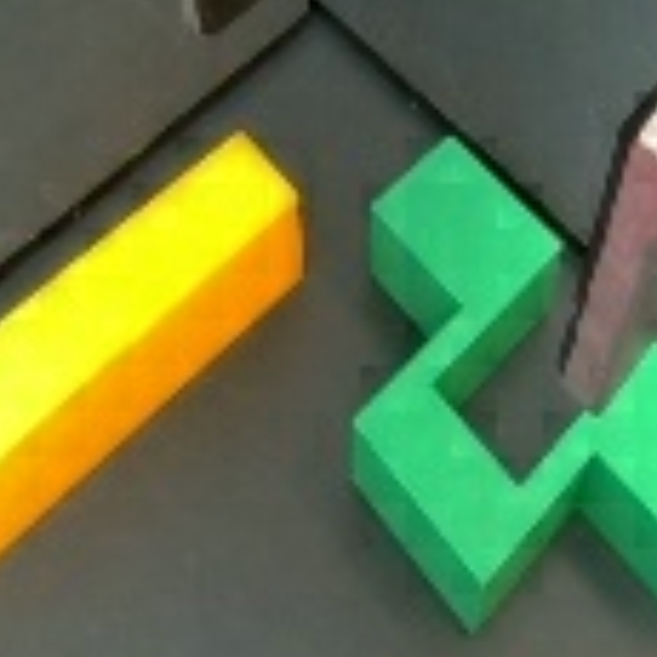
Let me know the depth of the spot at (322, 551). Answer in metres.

0.31 metres.

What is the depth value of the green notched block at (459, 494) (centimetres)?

29 centimetres.

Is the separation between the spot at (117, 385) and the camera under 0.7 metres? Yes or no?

Yes.

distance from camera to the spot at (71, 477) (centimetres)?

32 centimetres.

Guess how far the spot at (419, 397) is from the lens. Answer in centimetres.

31 centimetres.

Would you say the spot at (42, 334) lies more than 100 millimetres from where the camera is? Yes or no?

Yes.

